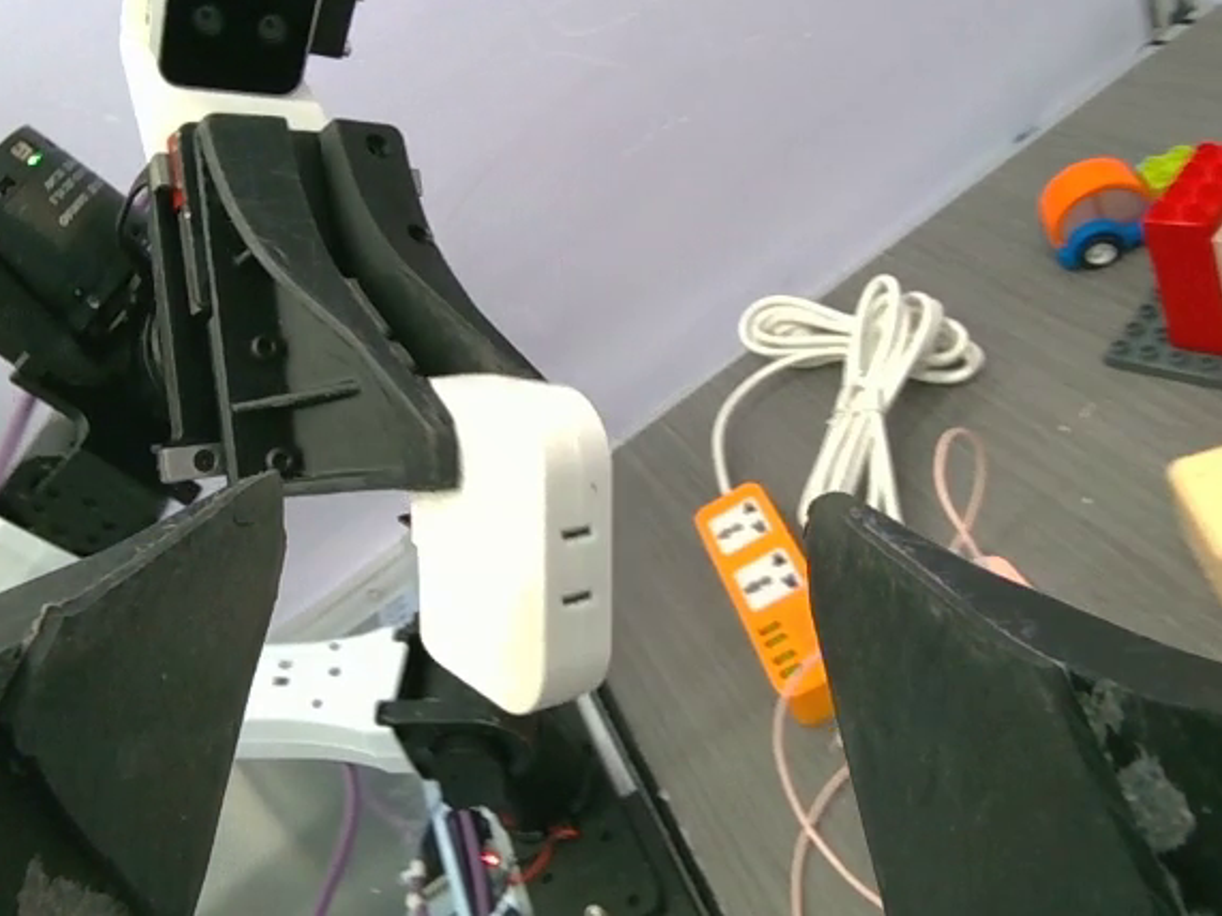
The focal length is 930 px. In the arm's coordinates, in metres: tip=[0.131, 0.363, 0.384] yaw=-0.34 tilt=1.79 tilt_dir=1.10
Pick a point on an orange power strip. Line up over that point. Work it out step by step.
Orange power strip: at (745, 536)
Spot straight below the gripper: below the picture
Error right in the picture ~ -0.055 m
Error up in the picture ~ 0.311 m
Picture right, in the arm's axes = (cos(yaw), sin(yaw)) = (cos(-0.34), sin(-0.34)) = (0.943, -0.333)
Picture up, in the arm's axes = (-sin(yaw), cos(yaw)) = (0.333, 0.943)
Move = error right * picture right + error up * picture up = -0.055 * (0.943, -0.333) + 0.311 * (0.333, 0.943) = (0.052, 0.312) m
Goal = tip + move = (0.131, 0.363) + (0.052, 0.312) = (0.183, 0.675) m
Length of the move = sqrt(0.052**2 + 0.312**2) = 0.316 m
Lined up already (within 0.02 m)? 0.316 >= 0.02, so no
